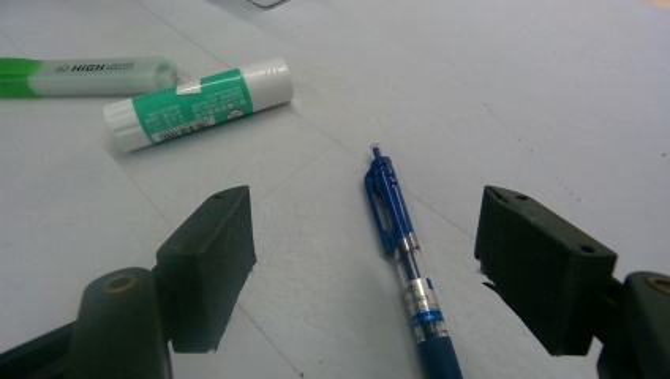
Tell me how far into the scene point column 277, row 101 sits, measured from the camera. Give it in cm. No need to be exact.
Roughly 20 cm
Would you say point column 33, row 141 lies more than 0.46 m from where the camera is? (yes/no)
No
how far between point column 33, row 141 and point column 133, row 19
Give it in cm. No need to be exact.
Roughly 13 cm
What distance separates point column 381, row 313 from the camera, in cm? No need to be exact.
Roughly 14 cm
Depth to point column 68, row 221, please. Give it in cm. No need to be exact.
Roughly 16 cm
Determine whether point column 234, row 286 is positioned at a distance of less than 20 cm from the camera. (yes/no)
Yes
